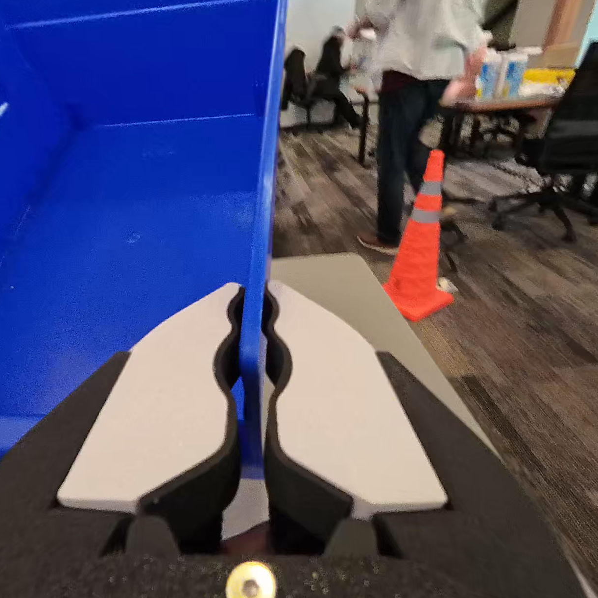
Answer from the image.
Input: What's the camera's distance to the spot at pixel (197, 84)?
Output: 0.30 m
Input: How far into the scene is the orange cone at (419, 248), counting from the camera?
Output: 1.85 m
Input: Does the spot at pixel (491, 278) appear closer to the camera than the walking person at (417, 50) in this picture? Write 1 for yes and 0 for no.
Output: 0
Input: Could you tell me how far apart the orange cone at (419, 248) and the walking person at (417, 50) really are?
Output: 0.90 m
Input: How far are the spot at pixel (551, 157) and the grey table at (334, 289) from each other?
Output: 2.46 m
